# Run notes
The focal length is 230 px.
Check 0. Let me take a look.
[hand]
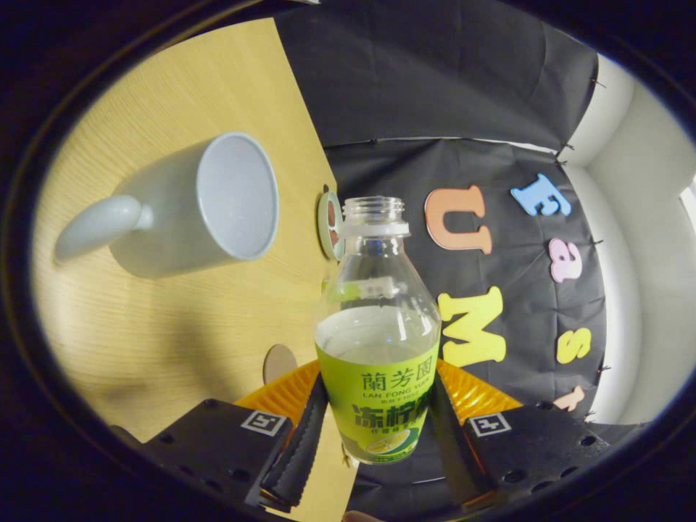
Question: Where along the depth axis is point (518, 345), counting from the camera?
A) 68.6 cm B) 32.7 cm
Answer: A) 68.6 cm

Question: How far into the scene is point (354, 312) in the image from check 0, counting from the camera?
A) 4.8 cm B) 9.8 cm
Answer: B) 9.8 cm

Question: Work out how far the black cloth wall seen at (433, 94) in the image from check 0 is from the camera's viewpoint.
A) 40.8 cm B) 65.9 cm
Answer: B) 65.9 cm

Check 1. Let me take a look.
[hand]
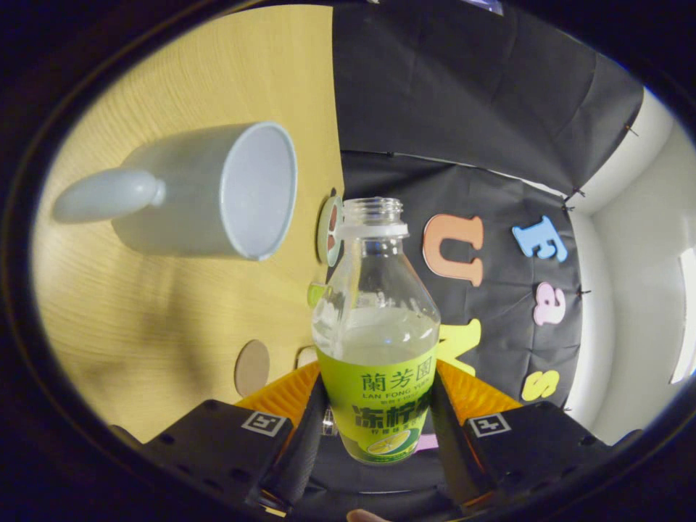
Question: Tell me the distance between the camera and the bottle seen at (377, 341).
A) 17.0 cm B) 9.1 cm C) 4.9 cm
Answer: B) 9.1 cm

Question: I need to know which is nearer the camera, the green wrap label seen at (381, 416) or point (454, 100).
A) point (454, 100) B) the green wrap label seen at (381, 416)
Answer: B) the green wrap label seen at (381, 416)

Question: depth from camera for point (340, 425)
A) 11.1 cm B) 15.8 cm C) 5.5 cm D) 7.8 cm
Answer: A) 11.1 cm

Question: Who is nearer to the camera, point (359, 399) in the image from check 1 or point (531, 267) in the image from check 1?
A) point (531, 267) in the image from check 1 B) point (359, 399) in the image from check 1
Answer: B) point (359, 399) in the image from check 1

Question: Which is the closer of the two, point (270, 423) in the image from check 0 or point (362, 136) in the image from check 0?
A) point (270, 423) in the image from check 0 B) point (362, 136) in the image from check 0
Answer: A) point (270, 423) in the image from check 0

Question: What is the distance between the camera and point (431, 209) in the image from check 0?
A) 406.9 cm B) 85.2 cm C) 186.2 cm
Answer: B) 85.2 cm

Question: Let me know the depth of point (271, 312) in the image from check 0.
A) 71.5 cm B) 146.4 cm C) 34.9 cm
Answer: C) 34.9 cm

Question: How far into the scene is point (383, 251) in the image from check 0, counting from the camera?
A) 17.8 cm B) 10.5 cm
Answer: B) 10.5 cm

